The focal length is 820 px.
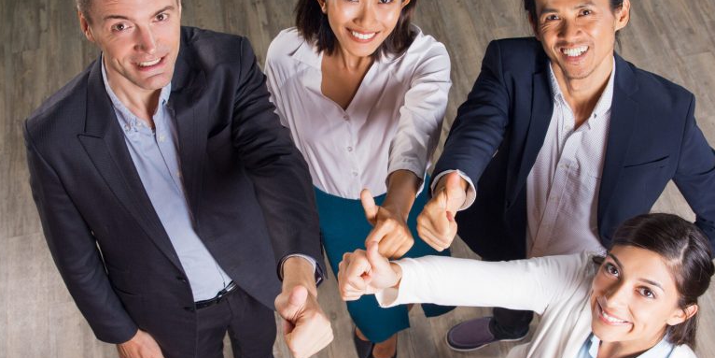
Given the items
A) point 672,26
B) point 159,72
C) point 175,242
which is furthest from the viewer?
point 672,26

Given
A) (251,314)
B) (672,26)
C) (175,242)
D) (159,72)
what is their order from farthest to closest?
(672,26) > (251,314) > (175,242) > (159,72)

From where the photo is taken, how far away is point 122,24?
1.66m

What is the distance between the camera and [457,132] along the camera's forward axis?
1910 millimetres

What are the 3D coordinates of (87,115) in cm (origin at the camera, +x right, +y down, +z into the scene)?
(-58, -14, 178)

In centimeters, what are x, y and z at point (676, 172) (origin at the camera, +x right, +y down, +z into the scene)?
(79, -2, 198)

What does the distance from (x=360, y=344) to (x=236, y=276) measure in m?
0.99

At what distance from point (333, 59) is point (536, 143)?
60cm

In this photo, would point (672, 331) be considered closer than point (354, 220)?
Yes

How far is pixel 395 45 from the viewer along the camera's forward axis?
84.0 inches

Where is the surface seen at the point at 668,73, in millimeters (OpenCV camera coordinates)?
(1431, -486, 3700)

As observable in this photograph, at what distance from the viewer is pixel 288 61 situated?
218 centimetres

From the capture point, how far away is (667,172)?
76.0 inches

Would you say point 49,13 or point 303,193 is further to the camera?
point 49,13

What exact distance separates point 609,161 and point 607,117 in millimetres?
104

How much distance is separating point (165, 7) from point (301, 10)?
56cm

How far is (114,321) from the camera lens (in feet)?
6.98

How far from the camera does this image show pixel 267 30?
4.01m

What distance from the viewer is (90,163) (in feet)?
5.83

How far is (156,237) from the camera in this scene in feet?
6.29

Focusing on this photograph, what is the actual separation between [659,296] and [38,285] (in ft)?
8.06

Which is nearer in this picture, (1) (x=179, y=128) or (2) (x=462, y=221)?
(1) (x=179, y=128)

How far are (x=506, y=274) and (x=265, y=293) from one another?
27.7 inches
